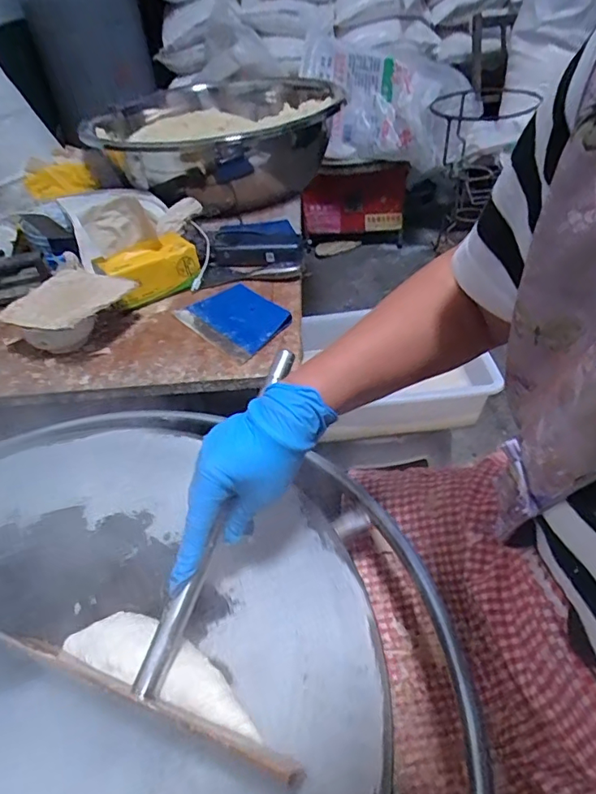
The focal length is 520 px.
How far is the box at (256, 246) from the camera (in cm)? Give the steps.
Edge pixels: (210, 246), (302, 242)
True size ~ 17.6 cm
Size in pixels = sqrt((302 - 210)**2 + (246 - 242)**2) = 92 px
Distance = focal length * true size / size in pixels = 520 * 17.6 / 92 = 99.5 cm
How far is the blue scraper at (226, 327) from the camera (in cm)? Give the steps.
Edge pixels: (174, 313), (291, 320)
True size ~ 18.6 cm
Size in pixels = sqrt((291 - 174)**2 + (320 - 313)**2) = 117 px
Distance = focal length * true size / size in pixels = 520 * 18.6 / 117 = 82.7 cm
